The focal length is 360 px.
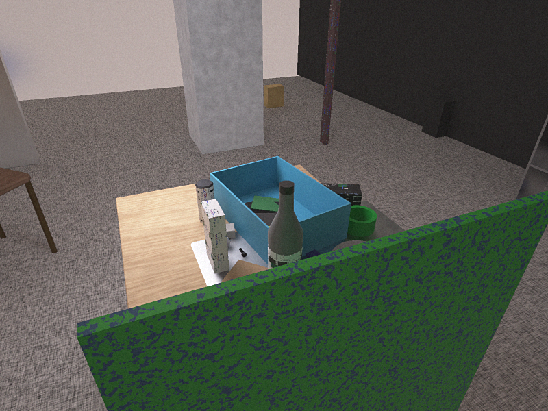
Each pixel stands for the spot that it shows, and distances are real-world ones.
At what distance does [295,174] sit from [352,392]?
70.8cm

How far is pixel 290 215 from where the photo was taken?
743 millimetres

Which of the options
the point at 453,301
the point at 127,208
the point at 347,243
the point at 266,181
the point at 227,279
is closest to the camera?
the point at 453,301

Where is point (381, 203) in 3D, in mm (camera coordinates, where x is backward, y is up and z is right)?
(-2418, 16, 719)

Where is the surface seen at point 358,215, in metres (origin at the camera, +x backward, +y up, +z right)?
(-1.143, -0.031, 0.267)

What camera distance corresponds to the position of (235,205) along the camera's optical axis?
1.050m

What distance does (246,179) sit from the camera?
49.14 inches

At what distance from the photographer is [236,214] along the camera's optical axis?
1.060 meters

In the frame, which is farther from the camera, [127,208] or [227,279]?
[127,208]

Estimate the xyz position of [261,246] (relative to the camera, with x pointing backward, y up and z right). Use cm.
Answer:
(-97.2, -11.1, -3.4)

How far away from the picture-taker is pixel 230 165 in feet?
9.528

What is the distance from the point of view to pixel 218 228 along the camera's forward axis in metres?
0.871

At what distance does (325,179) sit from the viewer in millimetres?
2701

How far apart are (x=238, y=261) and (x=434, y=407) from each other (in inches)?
23.13

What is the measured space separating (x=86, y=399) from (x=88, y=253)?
2.864 feet

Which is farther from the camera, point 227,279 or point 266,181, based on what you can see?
point 266,181

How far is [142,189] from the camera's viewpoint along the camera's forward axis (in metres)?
2.559

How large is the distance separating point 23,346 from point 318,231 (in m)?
1.309

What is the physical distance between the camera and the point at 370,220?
3.490 feet

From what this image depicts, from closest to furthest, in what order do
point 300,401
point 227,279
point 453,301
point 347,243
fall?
point 300,401 → point 453,301 → point 227,279 → point 347,243

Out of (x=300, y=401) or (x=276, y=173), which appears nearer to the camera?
(x=300, y=401)

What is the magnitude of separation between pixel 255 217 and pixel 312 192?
27.2cm

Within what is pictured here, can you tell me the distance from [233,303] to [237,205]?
2.052 feet
